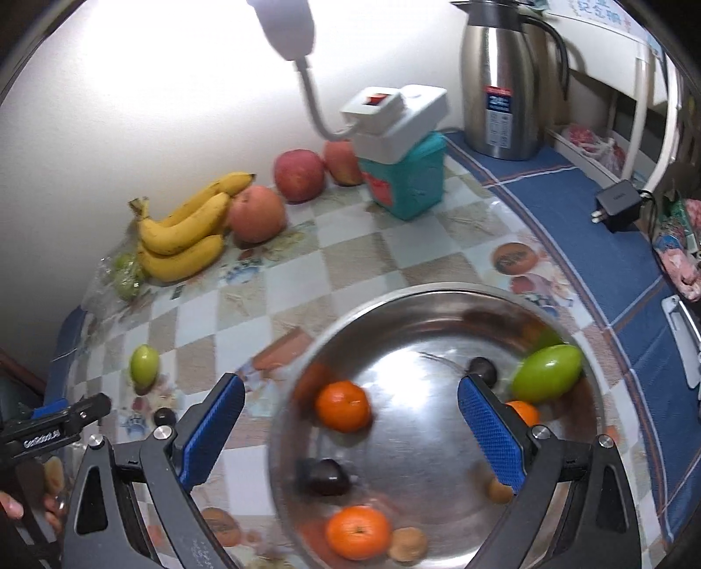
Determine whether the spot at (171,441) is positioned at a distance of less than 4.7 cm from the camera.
No
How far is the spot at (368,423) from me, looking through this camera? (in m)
About 0.185 m
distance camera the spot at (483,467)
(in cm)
About 14.5 cm
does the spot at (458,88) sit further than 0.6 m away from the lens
No
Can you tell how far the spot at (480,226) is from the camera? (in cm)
About 25.7 cm
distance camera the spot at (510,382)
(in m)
About 0.170 m
